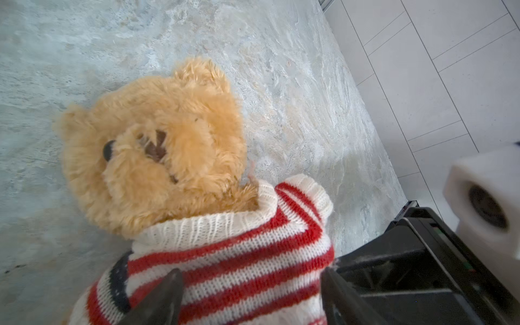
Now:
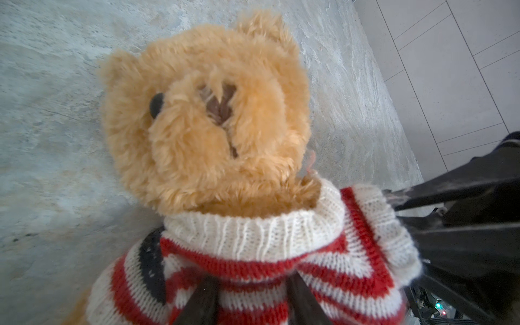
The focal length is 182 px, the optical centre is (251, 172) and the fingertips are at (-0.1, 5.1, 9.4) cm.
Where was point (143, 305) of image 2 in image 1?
[112, 318]
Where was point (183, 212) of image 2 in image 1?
[144, 229]
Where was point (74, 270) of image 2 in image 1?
[59, 291]
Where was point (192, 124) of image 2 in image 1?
[135, 165]
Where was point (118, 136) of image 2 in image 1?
[79, 180]
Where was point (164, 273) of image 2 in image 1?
[127, 290]
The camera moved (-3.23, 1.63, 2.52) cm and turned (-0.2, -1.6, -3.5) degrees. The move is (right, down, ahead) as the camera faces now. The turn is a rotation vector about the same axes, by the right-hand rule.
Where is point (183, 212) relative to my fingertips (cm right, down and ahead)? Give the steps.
Same point in image 1: (144, 229)
Lens distortion: small
Without the rotation = (144, 229) rotated by (0.2, 1.6, 3.5) degrees = (148, 221)
Shift in x = 148 - 183 = -35 px
Pixels from centre = 148 - 251 = -103 px
Depth = (focal length × move right - pixels from centre × move ahead) / shift = (182 × (-3.23) - (-103) × 2.52) / (-35) = (-587.86 - (-259.56)) / (-35) = -328.3 / (-35) = 9.4 cm
Right of the camera ≈ -3.5 cm
Down from the camera ≈ 1.9 cm
From the fingertips = (right, down, depth) - fingertips = (-3.5, 1.9, 9.4) - (-0.1, 5.1, 9.4) = (-3.4, -3.2, 0.0) cm
Between the fingers? no
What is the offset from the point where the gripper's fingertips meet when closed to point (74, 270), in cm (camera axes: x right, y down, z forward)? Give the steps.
Same point in image 1: (59, 291)
Lens distortion: small
Without the rotation = (59, 291) rotated by (0.2, 1.6, 3.5) degrees = (63, 275)
Shift in x = 63 - 74 = -11 px
Pixels from centre = 63 - 251 = -188 px
Depth = (focal length × move right - pixels from centre × move ahead) / shift = (182 × (-3.23) - (-188) × 2.52) / (-11) = (-587.86 - (-473.76)) / (-11) = -114.1 / (-11) = 10.4 cm
Right of the camera ≈ -10.2 cm
Down from the camera ≈ 5.2 cm
From the fingertips = (right, down, depth) - fingertips = (-10.2, 5.2, 10.4) - (-0.1, 5.1, 9.4) = (-10.1, 0.1, 1.0) cm
Between the fingers? no
